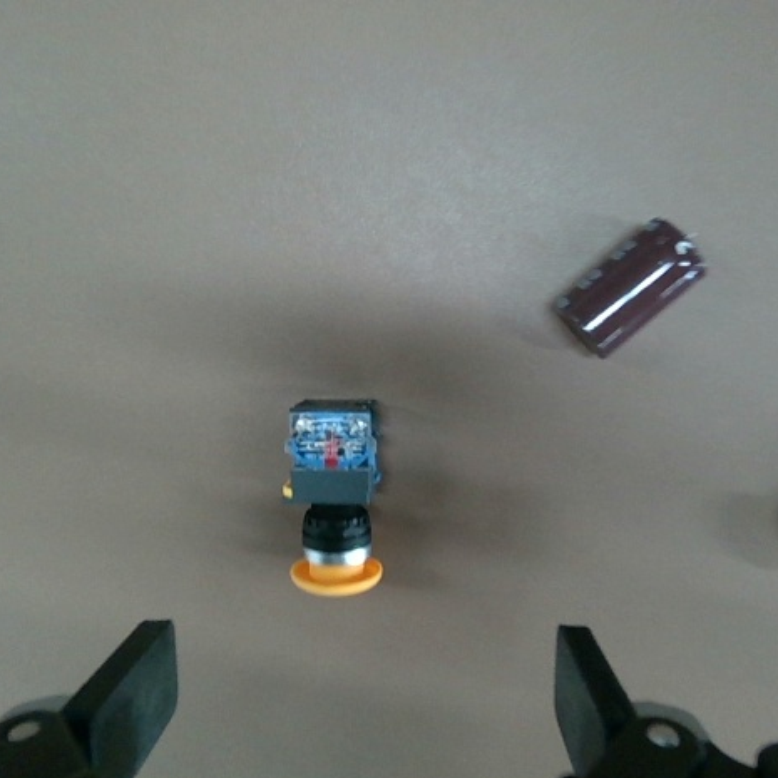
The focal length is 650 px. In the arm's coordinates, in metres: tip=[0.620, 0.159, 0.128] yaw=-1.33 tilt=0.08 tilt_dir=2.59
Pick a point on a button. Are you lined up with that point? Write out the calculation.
Button: at (330, 487)
Where the gripper would land: (403, 487)
Error right in the image ~ -0.028 m
Error up in the image ~ 0.009 m
Image right, in the arm's axes = (cos(yaw), sin(yaw)) = (cos(-1.33), sin(-1.33)) = (0.238, -0.971)
Image up, in the arm's axes = (-sin(yaw), cos(yaw)) = (0.971, 0.238)
Move = error right * image right + error up * image up = -0.028 * (0.238, -0.971) + 0.009 * (0.971, 0.238) = (0.002, 0.029) m
Goal = tip + move = (0.620, 0.159) + (0.002, 0.029) = (0.622, 0.188) m
Length of the move = sqrt(0.002**2 + 0.029**2) = 0.029 m
Lined up (within 0.02 m)? 0.029 >= 0.02, so no
